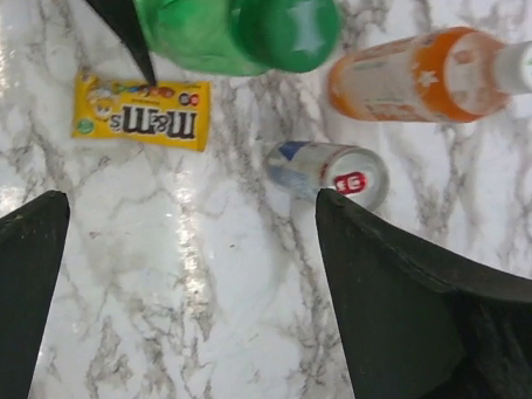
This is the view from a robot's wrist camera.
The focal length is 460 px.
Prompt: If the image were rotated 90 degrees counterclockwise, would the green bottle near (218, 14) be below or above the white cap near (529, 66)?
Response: below

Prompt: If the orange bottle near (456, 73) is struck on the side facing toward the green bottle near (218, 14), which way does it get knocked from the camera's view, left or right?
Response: right

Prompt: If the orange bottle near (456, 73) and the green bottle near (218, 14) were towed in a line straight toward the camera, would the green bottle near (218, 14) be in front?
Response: yes

